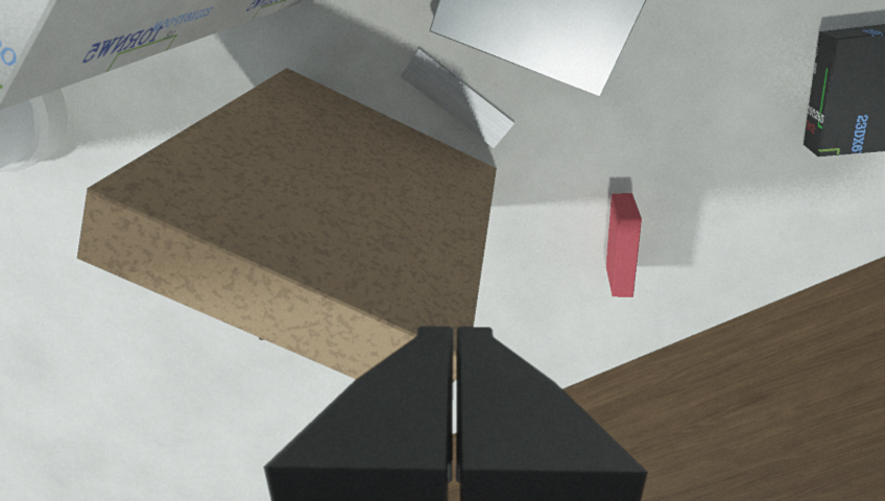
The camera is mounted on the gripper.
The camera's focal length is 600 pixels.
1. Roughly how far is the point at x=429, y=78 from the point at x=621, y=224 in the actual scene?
approx. 13.4 cm
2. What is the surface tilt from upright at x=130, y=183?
approx. 0°
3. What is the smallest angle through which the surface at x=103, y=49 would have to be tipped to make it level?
approx. 90°
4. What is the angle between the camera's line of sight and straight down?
approx. 30°
